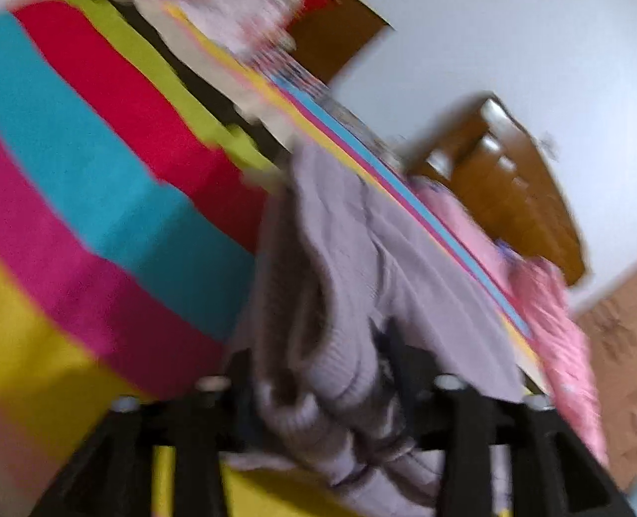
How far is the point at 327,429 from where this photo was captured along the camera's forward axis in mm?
88

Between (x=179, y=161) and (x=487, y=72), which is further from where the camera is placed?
(x=487, y=72)

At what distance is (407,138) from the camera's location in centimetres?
154.0

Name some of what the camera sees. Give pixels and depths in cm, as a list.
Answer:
- pants [334,321]: 9.7 cm

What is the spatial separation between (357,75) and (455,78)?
0.513 m

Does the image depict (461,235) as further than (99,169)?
Yes

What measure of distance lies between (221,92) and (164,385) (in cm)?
28.0

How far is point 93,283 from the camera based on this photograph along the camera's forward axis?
0.359 feet

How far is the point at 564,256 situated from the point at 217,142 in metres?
2.391

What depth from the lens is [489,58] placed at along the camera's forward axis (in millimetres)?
1160

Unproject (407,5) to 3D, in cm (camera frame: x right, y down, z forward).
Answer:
(41.3, -122.9, 106.6)

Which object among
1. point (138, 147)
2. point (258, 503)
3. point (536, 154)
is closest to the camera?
point (258, 503)

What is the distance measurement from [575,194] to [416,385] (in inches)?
91.04

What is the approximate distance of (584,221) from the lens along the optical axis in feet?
5.372

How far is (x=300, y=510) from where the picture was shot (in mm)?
108

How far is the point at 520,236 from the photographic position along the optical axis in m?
1.623

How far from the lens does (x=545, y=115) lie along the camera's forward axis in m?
1.274

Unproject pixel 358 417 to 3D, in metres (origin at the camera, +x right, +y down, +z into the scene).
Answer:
(0.012, 0.052, 0.090)
